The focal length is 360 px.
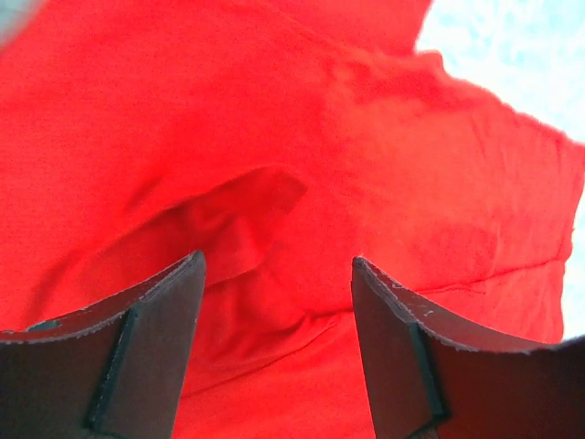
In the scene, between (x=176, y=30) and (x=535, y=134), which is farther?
(x=535, y=134)

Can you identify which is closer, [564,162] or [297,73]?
[297,73]

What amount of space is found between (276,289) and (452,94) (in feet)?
0.79

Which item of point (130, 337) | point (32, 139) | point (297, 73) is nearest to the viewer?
point (130, 337)

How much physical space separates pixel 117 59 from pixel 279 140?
0.10 m

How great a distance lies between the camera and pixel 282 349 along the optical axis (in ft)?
0.81

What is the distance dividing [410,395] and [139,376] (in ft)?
0.21

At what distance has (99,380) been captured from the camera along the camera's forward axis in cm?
6.9

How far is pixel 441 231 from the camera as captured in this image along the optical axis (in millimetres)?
332

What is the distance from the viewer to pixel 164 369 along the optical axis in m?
0.10

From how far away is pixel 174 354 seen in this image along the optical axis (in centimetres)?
11.2

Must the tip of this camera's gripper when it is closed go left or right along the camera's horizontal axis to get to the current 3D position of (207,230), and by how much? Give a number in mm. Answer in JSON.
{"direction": "left", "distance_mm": 43}

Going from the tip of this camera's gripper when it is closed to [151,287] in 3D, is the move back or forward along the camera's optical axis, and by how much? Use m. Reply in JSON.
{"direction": "back", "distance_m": 0.046}

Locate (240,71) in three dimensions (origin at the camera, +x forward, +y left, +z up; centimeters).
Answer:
(22.1, 3.1, 9.3)

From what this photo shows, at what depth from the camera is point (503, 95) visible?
1.206ft

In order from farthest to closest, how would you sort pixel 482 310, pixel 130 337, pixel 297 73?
pixel 482 310 > pixel 297 73 > pixel 130 337

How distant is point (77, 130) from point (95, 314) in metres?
0.13

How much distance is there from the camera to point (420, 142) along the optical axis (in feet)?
1.01

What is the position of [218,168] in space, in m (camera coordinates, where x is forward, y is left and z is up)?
(0.218, 0.044, 0.032)

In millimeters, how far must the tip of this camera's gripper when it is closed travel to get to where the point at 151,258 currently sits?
88

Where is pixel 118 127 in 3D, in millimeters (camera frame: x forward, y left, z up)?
(189, 92, 50)

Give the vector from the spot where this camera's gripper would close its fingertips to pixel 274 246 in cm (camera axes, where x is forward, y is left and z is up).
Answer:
(9.2, 0.5, 0.1)

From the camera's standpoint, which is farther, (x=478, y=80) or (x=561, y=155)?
(x=561, y=155)

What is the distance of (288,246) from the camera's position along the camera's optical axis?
0.25 meters

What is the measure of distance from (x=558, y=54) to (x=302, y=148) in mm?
380

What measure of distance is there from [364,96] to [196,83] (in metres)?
0.13

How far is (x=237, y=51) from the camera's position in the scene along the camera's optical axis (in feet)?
0.72
